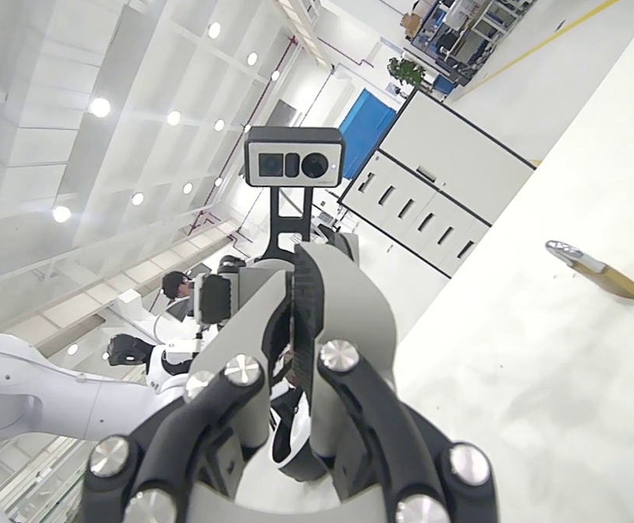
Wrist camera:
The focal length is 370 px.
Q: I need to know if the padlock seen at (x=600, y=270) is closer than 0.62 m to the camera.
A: yes
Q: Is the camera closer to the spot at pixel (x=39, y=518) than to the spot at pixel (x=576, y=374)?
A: no
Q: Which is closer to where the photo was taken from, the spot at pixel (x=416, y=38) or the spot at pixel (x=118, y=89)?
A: It's the spot at pixel (x=118, y=89).
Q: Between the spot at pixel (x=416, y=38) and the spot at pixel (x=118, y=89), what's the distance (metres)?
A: Best guess: 4.45 m.
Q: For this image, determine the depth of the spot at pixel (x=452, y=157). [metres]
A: Roughly 2.19 m from the viewpoint.
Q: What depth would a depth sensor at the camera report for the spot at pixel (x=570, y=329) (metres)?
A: The camera is 0.31 m from the spot at pixel (x=570, y=329).
